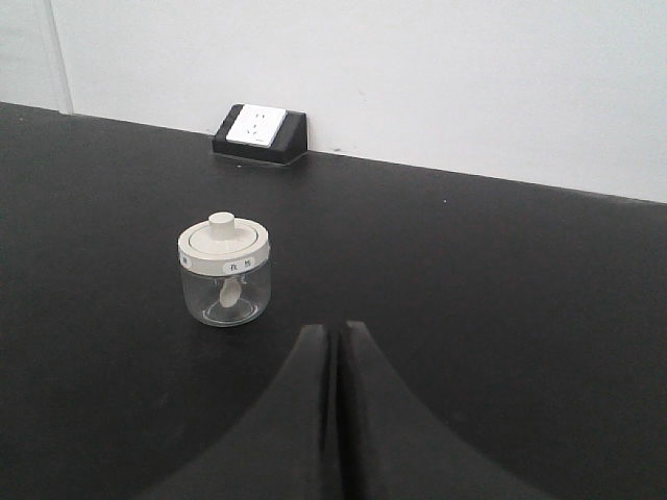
Query: In the image, should the wall socket move up or down to reach the round knob?
Result: down
Query: In this wrist-camera image, is the round knob closer to the camera than the wall socket or farther from it?
Result: closer
Query: can you tell me if the jar is down or up from the wall socket in the picture?
Result: down
Query: Picture the camera frozen in place: which way must the jar move to reach the horizontal centre of the image?
Result: right
Query: With the jar as the destination, does the wall socket travel closer to the camera or farther from the camera?
Result: closer
Query: Considering only width, is the jar narrow enough to pass between fingers opened to 16 centimetres? Answer yes or no.
Result: yes
